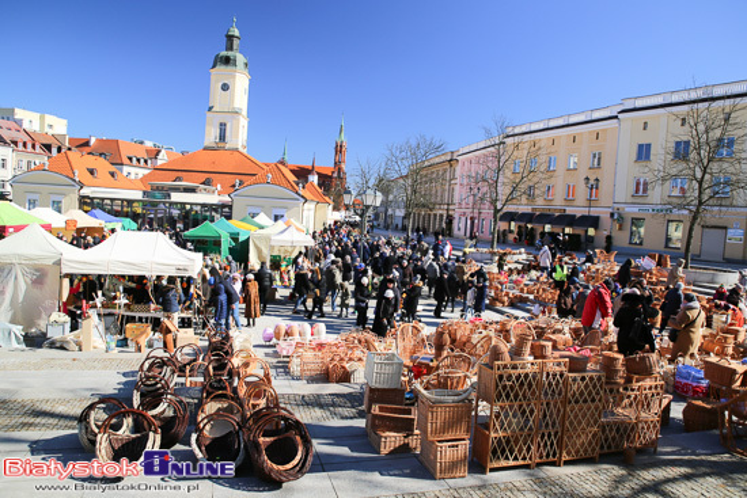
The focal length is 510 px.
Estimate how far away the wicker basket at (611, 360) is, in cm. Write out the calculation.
Edge pixels: (601, 359), (623, 359)
True span ≈ 27.8 cm
Span in pixels = 623 - 601 = 22 px
Depth = focal length * true span / span in pixels = 510 * 27.8 / 22 = 644.5 cm
